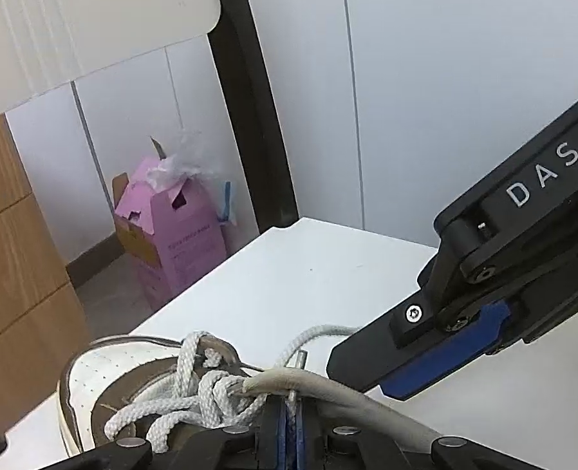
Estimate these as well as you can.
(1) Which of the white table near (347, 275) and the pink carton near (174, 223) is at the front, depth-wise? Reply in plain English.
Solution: Checking the white table near (347, 275) against the pink carton near (174, 223), the one with less depth is the white table.
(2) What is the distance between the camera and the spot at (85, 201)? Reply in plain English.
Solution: In this image, the depth of the spot at (85, 201) is roughly 112.2 centimeters.
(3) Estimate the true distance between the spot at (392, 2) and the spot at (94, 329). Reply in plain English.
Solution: Taking depth into account, the spot at (392, 2) and the spot at (94, 329) are 87.2 centimeters apart.
